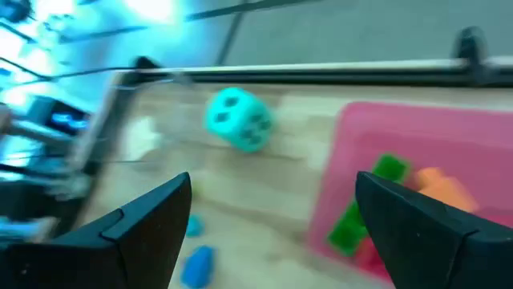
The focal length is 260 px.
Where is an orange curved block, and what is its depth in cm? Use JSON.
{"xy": [442, 188], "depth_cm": 27.2}
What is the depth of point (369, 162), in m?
0.349
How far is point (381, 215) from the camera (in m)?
0.089
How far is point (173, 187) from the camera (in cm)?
9.0
